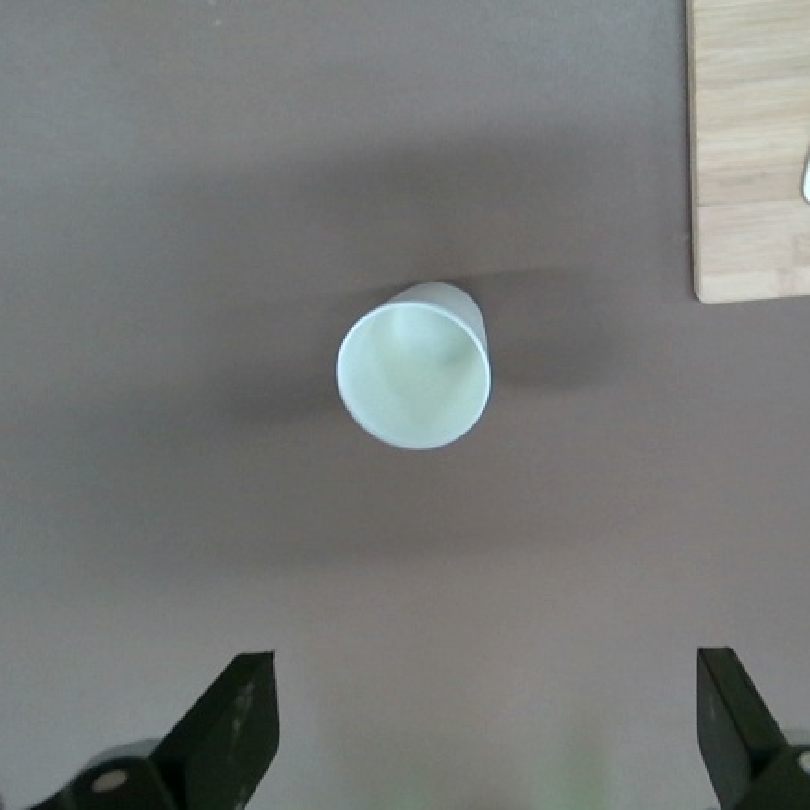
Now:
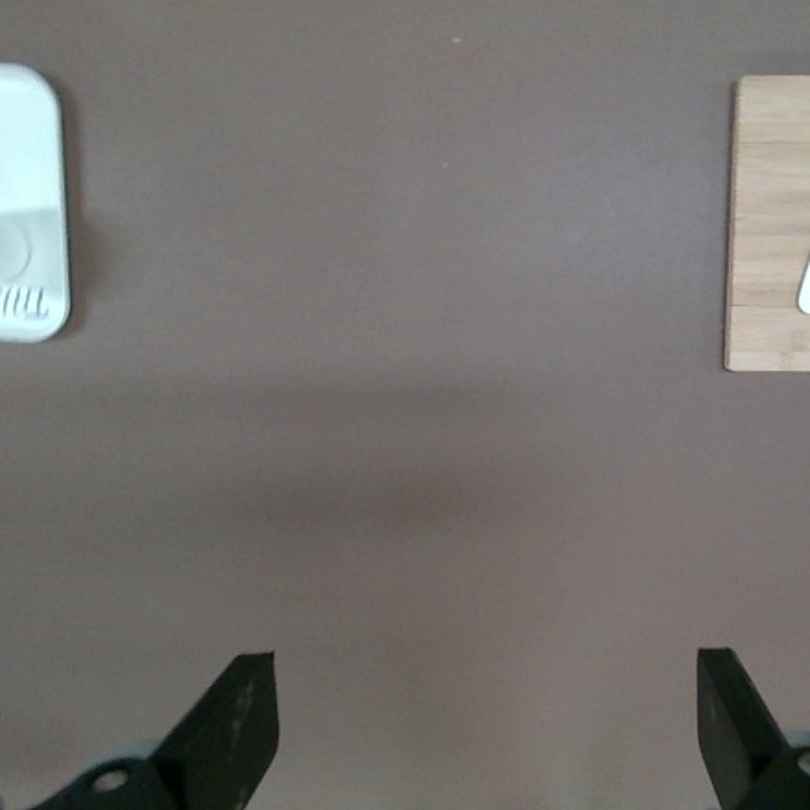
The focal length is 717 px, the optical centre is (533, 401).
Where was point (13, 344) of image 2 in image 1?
out of view
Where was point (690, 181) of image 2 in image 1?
[620, 1]
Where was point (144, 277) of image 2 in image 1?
out of view
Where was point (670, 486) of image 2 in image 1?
[630, 462]
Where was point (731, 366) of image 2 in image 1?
[704, 297]
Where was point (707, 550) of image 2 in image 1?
[687, 536]
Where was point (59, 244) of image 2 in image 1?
out of view
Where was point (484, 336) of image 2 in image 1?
[336, 286]
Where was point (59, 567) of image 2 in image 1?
out of view
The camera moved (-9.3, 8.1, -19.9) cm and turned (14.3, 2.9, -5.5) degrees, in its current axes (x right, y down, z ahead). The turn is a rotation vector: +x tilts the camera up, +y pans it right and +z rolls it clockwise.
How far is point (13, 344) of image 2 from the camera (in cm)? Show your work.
In image 1: out of view, so can't triangulate
Depth ≈ 61.8 cm
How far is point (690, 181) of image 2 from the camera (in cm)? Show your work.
In image 1: (620, 1)
Lens distortion: small
Without the rotation = (620, 1) rotated by (-14.3, -2.9, 5.5) degrees = (603, 219)
Disparity in x = 603 - 690 = -87 px
Pixels from centre = 603 - 533 = 70 px
Depth = (focal length · move right - pixels from centre · move ahead) / disparity = (717 · (-9.3) - 70 · (-19.9)) / (-87) = (-6668.1 - (-1393)) / (-87) = -5275.1 / (-87) = 60.6 cm
